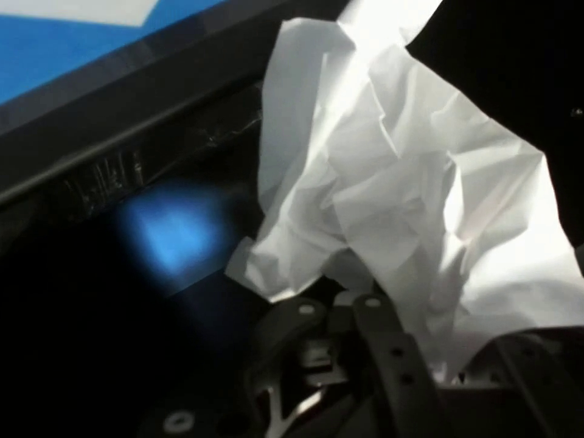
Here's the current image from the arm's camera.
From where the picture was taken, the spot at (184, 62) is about 14.4 cm away.
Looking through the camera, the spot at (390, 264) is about 13.0 cm away.
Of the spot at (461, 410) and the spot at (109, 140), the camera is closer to the spot at (461, 410).
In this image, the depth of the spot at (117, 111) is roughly 14.3 cm.
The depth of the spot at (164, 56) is 14.3 cm.
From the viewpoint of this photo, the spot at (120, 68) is 14.1 cm away.
